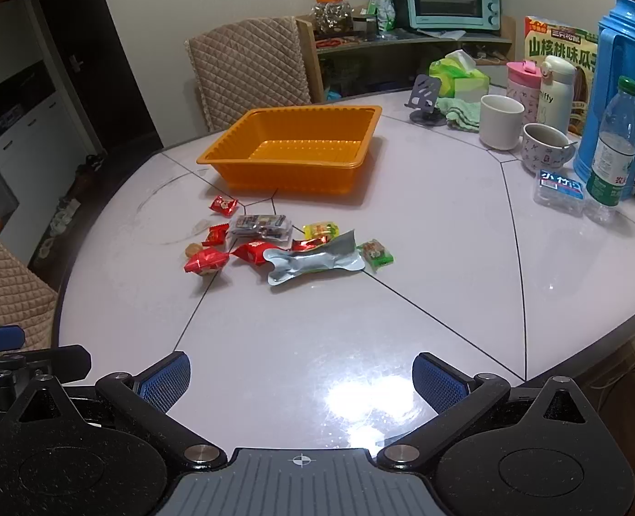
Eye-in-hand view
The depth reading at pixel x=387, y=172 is fifty-four centimetres.
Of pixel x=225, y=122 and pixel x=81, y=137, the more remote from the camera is pixel x=81, y=137.
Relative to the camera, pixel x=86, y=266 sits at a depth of fifty-one centimetres.
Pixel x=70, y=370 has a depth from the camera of fourteen centimetres.
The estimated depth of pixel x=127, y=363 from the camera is thirty-six centimetres.
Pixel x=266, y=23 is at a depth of one hundred eight centimetres.
